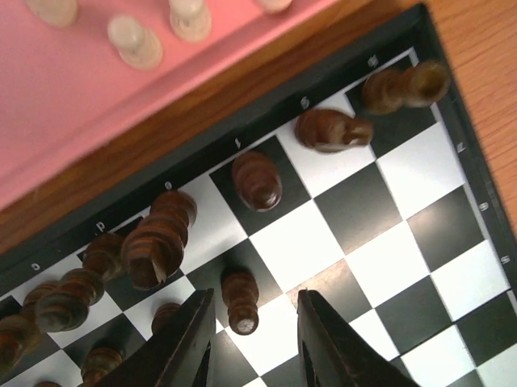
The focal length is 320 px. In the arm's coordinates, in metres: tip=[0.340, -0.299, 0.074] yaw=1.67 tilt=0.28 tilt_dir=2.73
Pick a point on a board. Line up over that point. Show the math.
Board: pixel (392, 226)
Spot straight below the gripper: (244, 257)
Offset right in the picture: about 0.065 m
Offset up in the picture: about 0.012 m
Picture right, in the arm's axes = (cos(yaw), sin(yaw)) = (cos(1.67), sin(1.67)) = (-0.099, 0.995)
Picture up, in the arm's axes = (-sin(yaw), cos(yaw)) = (-0.995, -0.099)
Move = offset right * picture right + offset up * picture up = 0.065 * (-0.099, 0.995) + 0.012 * (-0.995, -0.099) = (-0.018, 0.063) m
New position = tip + move = (0.340, -0.299) + (-0.018, 0.063) = (0.322, -0.236) m
Distance to move = sqrt((-0.018)^2 + 0.063^2) = 0.066 m
Lined up before the move (within 0.02 m)? 0.066 >= 0.02, so no
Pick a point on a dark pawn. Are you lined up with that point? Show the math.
Dark pawn: pixel (239, 285)
Spot straight below the gripper: (244, 257)
Offset right in the picture: about -0.003 m
Offset up in the picture: about -0.009 m
Picture right, in the arm's axes = (cos(yaw), sin(yaw)) = (cos(1.67), sin(1.67)) = (-0.099, 0.995)
Picture up, in the arm's axes = (-sin(yaw), cos(yaw)) = (-0.995, -0.099)
Move = offset right * picture right + offset up * picture up = -0.003 * (-0.099, 0.995) + (-0.009) * (-0.995, -0.099) = (0.009, -0.002) m
New position = tip + move = (0.340, -0.299) + (0.009, -0.002) = (0.349, -0.301) m
Distance to move = sqrt(0.009^2 + (-0.002)^2) = 0.009 m
Lined up (within 0.02 m)? 0.009 < 0.02, so yes
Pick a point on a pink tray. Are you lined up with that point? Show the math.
Pink tray: pixel (70, 96)
Spot straight below the gripper: (244, 257)
Offset right in the picture: about -0.070 m
Offset up in the picture: about 0.067 m
Picture right, in the arm's axes = (cos(yaw), sin(yaw)) = (cos(1.67), sin(1.67)) = (-0.099, 0.995)
Picture up, in the arm's axes = (-sin(yaw), cos(yaw)) = (-0.995, -0.099)
Move = offset right * picture right + offset up * picture up = -0.070 * (-0.099, 0.995) + 0.067 * (-0.995, -0.099) = (-0.060, -0.076) m
New position = tip + move = (0.340, -0.299) + (-0.060, -0.076) = (0.280, -0.375) m
Distance to move = sqrt((-0.060)^2 + (-0.076)^2) = 0.097 m
Lined up (within 0.02 m)? 0.097 >= 0.02, so no
